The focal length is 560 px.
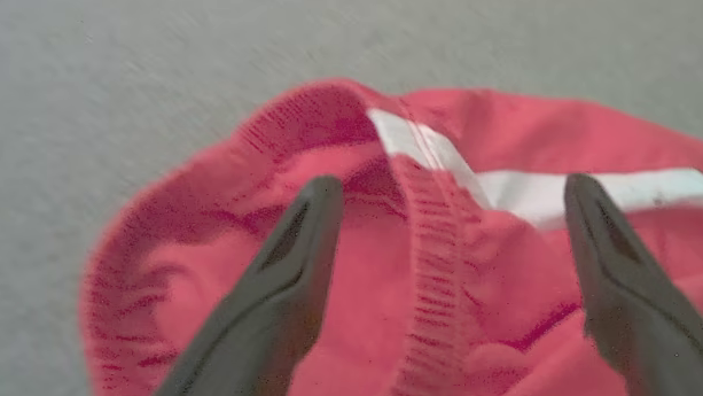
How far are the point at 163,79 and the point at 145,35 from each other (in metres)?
0.033

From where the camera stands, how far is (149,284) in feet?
0.563

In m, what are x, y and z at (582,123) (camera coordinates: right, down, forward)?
(0.096, -0.031, 0.221)

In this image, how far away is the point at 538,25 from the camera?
0.295m

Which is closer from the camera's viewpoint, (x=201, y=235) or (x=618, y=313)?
(x=618, y=313)

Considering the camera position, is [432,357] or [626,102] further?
[626,102]

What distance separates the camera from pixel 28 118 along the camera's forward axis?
0.221 meters

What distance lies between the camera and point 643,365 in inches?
2.73

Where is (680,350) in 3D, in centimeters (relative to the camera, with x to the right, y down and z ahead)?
(4.0, 1.9, 6.4)

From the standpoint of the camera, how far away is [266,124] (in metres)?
0.184

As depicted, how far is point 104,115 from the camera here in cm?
22.4

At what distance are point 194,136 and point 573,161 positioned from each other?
146 mm

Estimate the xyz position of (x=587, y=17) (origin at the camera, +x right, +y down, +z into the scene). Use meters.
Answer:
(0.141, -0.108, 0.310)

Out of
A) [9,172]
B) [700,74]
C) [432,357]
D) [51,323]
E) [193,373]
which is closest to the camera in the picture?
[193,373]

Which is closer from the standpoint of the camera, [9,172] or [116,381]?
[116,381]

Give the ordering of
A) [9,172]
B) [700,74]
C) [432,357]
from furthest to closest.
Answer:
[700,74]
[9,172]
[432,357]

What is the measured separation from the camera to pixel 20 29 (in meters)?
0.255

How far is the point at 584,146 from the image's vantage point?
21.4 cm

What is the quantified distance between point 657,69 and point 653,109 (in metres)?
0.041

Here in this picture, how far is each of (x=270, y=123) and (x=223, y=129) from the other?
0.147 ft

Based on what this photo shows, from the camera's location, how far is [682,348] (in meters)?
0.065

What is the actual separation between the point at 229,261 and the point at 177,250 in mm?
15

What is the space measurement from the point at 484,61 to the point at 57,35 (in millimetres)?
189
